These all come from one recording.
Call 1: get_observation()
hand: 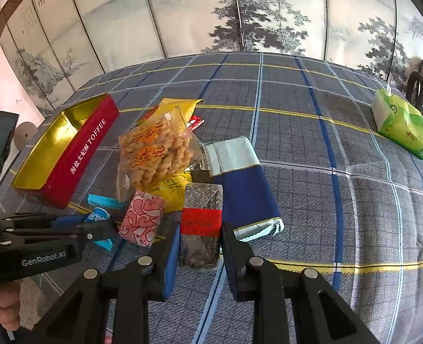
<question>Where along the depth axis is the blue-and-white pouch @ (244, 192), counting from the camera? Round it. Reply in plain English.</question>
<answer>It's 0.16 metres away.</answer>
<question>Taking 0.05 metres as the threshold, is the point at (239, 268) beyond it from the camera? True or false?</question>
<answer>True.</answer>
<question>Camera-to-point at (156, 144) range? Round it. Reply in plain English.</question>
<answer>That's 0.18 metres.</answer>
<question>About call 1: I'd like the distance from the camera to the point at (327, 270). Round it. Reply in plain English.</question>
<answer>The depth is 0.12 metres.</answer>
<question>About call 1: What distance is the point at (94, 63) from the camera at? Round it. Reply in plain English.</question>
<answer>0.96 metres from the camera.</answer>
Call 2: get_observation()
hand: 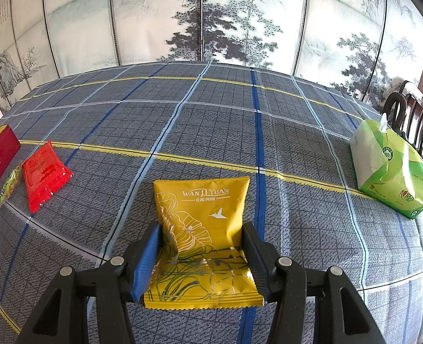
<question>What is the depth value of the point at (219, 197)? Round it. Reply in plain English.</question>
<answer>About 0.12 metres.</answer>
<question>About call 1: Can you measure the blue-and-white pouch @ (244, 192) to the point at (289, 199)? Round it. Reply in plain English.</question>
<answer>Around 0.05 metres, point to point.</answer>
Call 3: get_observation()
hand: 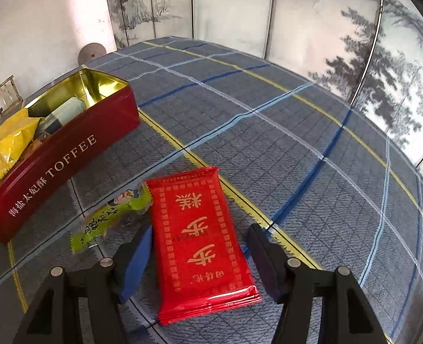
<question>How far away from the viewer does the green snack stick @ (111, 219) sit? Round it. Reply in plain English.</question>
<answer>Approximately 0.12 metres.</answer>
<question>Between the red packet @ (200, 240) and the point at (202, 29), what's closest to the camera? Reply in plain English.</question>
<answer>Looks like the red packet @ (200, 240).</answer>
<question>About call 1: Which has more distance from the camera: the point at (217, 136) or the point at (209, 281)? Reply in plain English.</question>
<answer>The point at (217, 136).</answer>
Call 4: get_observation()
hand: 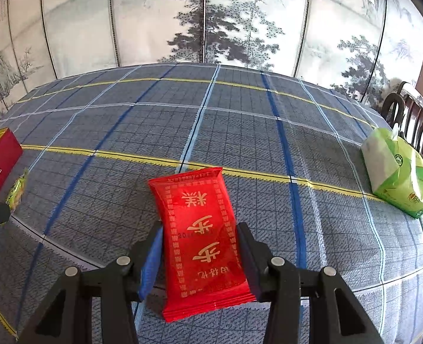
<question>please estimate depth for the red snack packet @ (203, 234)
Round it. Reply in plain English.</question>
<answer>Somewhere near 0.11 metres.</answer>
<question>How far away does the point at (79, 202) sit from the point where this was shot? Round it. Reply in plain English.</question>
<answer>About 0.13 metres from the camera.</answer>
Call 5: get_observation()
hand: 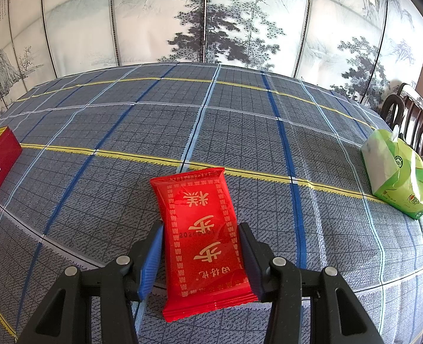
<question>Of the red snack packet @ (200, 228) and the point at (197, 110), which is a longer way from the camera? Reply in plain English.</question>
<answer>The point at (197, 110) is the farther one.</answer>
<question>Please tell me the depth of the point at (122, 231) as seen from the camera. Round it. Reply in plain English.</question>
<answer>It's about 0.12 metres away.</answer>
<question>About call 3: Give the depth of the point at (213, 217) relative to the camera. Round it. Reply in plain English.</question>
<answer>The camera is 0.12 metres from the point at (213, 217).</answer>
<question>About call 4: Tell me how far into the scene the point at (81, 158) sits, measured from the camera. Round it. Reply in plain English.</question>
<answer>0.16 metres, roughly.</answer>
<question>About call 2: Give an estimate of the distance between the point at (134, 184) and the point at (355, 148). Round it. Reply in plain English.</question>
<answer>About 0.26 metres apart.</answer>
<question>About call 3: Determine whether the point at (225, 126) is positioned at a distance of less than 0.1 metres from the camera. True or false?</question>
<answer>False.</answer>
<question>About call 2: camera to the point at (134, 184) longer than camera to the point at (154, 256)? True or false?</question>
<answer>True.</answer>
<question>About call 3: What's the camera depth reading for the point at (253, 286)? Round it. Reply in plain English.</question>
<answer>0.09 metres.</answer>
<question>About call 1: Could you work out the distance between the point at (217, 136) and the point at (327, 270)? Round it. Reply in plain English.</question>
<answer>About 0.20 metres apart.</answer>
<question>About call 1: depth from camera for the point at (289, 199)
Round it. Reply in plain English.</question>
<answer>I'd estimate 0.17 metres.</answer>
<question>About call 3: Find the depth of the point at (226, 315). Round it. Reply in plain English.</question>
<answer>0.09 metres or so.</answer>
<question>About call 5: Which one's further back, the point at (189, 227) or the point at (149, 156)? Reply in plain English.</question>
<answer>The point at (149, 156) is further away.</answer>
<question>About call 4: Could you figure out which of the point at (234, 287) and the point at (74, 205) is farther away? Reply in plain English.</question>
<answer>I'd go with the point at (74, 205).</answer>
